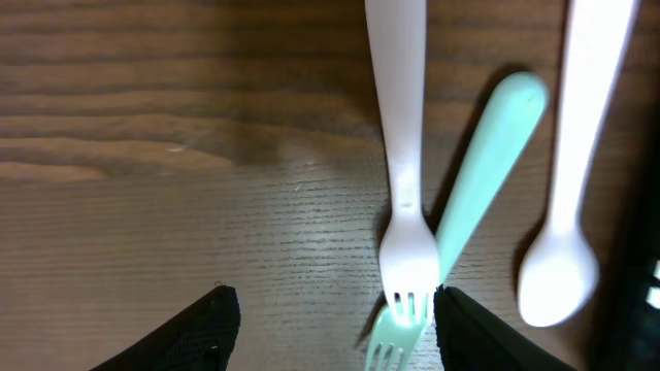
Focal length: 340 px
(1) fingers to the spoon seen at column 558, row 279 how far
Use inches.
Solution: About 4.6 in straight-line.
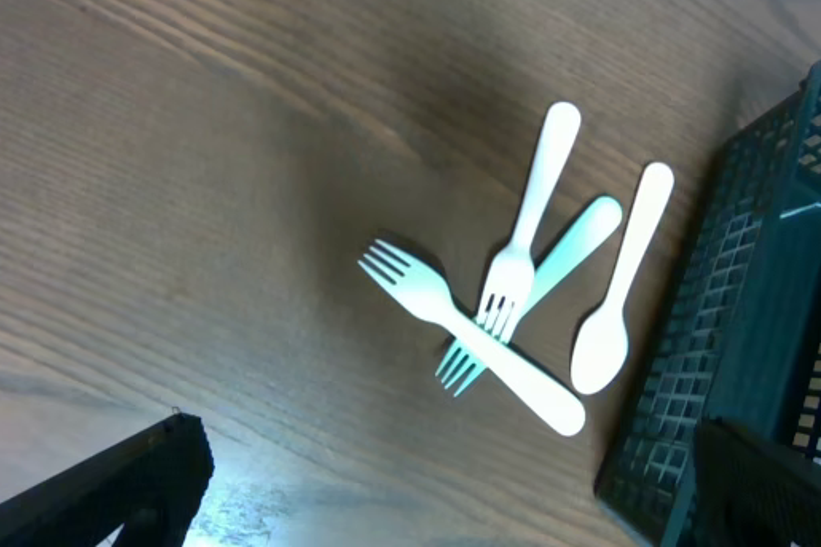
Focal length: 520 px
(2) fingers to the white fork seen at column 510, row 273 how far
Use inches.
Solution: About 8.2 in straight-line.
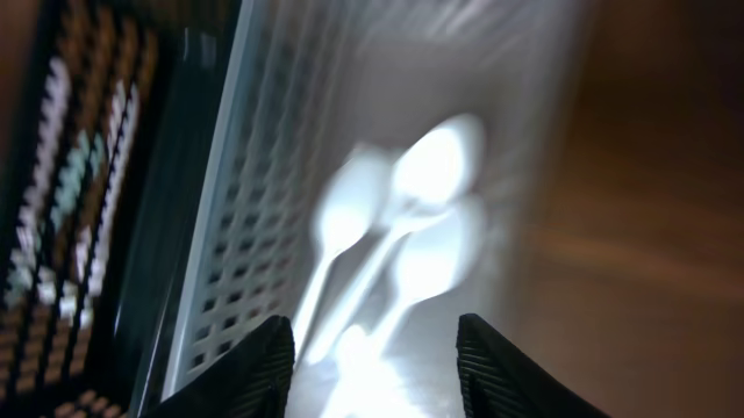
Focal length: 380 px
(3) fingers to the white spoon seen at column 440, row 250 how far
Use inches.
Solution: About 4.5 in straight-line.
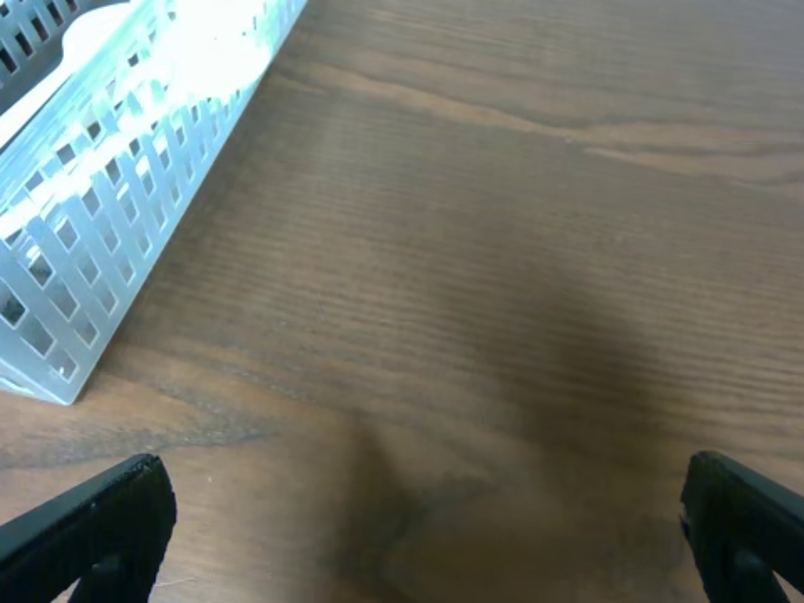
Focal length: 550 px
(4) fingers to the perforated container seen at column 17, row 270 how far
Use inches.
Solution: About 5.0 in straight-line.
